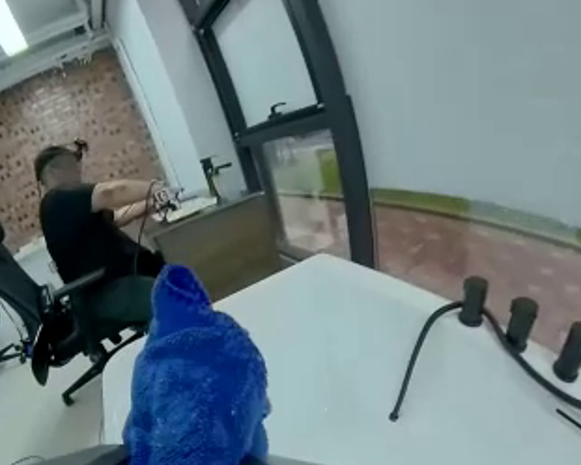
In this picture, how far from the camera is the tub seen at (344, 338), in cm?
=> 75.3 cm.
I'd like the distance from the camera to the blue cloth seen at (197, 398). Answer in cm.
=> 7.8 cm from the camera.
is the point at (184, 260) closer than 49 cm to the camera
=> no
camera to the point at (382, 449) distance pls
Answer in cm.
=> Roughly 64.6 cm.
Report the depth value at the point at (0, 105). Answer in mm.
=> Somewhere near 1775 mm.
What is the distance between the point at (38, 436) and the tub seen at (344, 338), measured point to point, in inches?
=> About 64.0 in.
